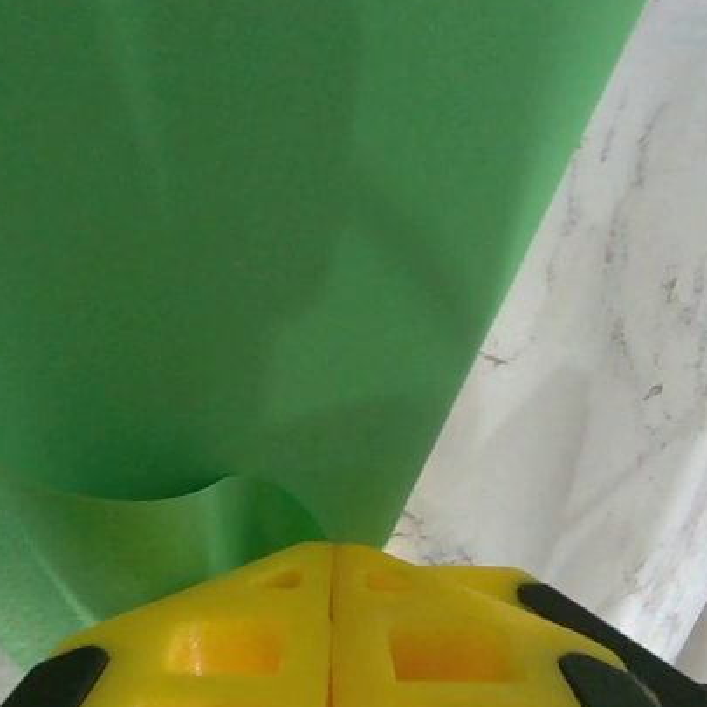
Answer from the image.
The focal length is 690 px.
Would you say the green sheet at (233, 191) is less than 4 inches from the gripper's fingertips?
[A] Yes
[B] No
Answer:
A
